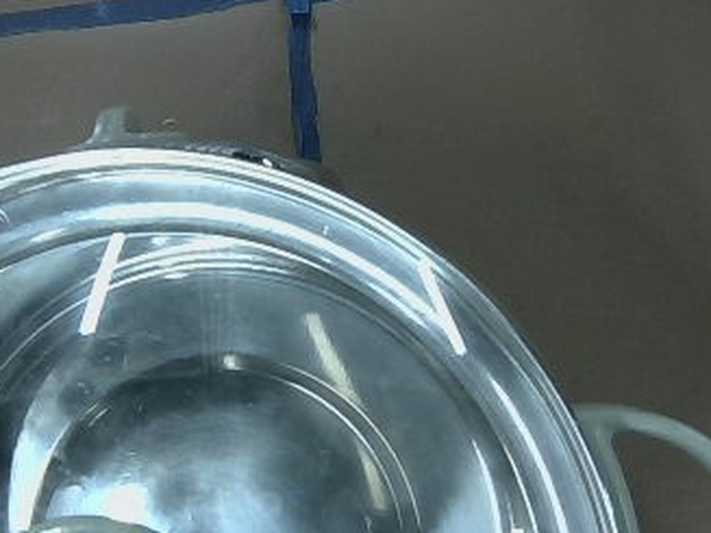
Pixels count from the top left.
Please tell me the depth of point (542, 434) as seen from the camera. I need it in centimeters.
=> approximately 24.5 cm
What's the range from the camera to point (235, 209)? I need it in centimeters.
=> approximately 26.2 cm
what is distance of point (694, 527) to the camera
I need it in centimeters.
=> approximately 36.1 cm
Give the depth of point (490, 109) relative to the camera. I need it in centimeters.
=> approximately 37.7 cm
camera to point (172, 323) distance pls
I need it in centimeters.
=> approximately 31.6 cm
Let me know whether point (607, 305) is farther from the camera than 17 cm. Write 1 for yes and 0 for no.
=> 1
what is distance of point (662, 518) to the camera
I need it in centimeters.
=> approximately 36.2 cm
